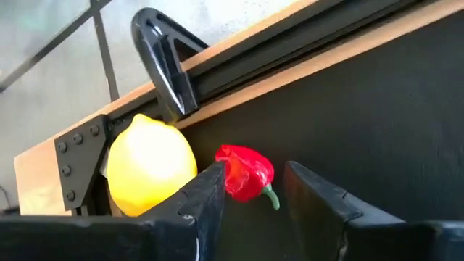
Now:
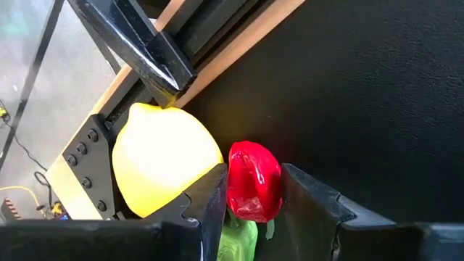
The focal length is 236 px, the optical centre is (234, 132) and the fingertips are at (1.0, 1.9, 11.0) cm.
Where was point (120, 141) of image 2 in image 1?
[124, 137]
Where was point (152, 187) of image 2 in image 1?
[141, 179]
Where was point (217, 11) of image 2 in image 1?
[232, 70]
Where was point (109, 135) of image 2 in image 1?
[108, 134]
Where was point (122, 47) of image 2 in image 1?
[155, 72]
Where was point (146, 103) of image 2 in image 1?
[151, 118]
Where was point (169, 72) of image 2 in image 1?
[181, 99]
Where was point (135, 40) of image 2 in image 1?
[165, 72]
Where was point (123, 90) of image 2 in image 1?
[137, 102]
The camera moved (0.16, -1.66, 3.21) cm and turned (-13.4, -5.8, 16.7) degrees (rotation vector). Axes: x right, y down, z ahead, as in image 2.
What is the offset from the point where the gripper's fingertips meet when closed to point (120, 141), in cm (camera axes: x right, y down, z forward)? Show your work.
Match in image 1: (124, 137)
Lens distortion: small
With the camera's turn undone = (124, 137) rotated by (13.4, 5.8, -16.7) degrees = (149, 110)
Parallax in y = 110 − 141 = -31 px
Pixels from centre = 110 − 132 = -22 px
Depth = (focal length × move down − pixels from centre × move ahead) / parallax = (236 × (-1.66) − (-22) × 3.21) / (-31) = (-391.76 − (-70.62)) / (-31) = -321.14 / (-31) = 10.4 cm
Right of the camera = (x − centre x) × depth / focal length = (120 − 234) × 10.4 / 236 = -5.0 cm
Down from the camera = (y − centre y) × depth / focal length = (141 − 132) × 10.4 / 236 = 0.4 cm
Offset = (right, down, depth) − fingertips = (-5.0, 0.4, 10.4) − (1.0, 1.9, 11.0) = (-6.0, -1.5, -0.6) cm
Is that point where the fingertips would close? no
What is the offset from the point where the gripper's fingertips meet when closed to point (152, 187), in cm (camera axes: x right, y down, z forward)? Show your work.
Match in image 1: (141, 179)
Lens distortion: small
With the camera's turn undone = (141, 179) rotated by (13.4, 5.8, -16.7) degrees = (178, 143)
Parallax in y = 143 − 187 = -44 px
Pixels from centre = 143 − 132 = 11 px
Depth = (focal length × move down − pixels from centre × move ahead) / parallax = (236 × (-1.66) − 11 × 3.21) / (-44) = (-391.76 − 35.31) / (-44) = -427.07 / (-44) = 9.7 cm
Right of the camera = (x − centre x) × depth / focal length = (152 − 234) × 9.7 / 236 = -3.4 cm
Down from the camera = (y − centre y) × depth / focal length = (187 − 132) × 9.7 / 236 = 2.3 cm
Offset = (right, down, depth) − fingertips = (-3.4, 2.3, 9.7) − (1.0, 1.9, 11.0) = (-4.4, 0.4, -1.3) cm
Is that point where the fingertips would close? maybe
